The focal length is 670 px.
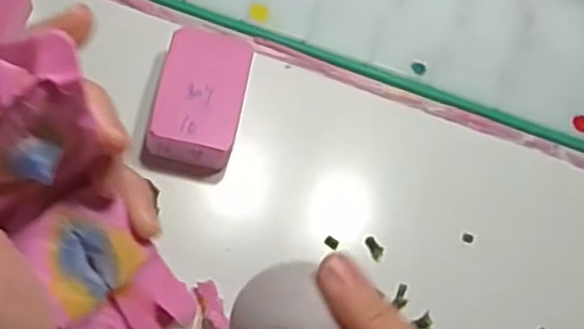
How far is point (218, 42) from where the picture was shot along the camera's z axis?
14.55 inches

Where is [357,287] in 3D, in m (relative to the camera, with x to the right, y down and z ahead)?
(0.019, 0.038, 0.221)

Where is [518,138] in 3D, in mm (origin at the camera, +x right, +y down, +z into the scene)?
(126, -16, 408)

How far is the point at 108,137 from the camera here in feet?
0.734

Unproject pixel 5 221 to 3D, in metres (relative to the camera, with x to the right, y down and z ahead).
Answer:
(-0.102, 0.021, 0.227)

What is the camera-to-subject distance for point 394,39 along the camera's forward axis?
40.4 cm

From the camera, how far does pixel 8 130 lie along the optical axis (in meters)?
0.201

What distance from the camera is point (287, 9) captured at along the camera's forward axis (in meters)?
0.401

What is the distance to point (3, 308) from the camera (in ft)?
0.662

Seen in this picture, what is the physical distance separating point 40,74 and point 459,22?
0.288 m

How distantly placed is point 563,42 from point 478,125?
7.3 centimetres

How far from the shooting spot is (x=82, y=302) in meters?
0.240

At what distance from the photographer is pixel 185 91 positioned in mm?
352

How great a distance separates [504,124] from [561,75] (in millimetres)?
47

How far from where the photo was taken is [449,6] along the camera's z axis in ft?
1.369
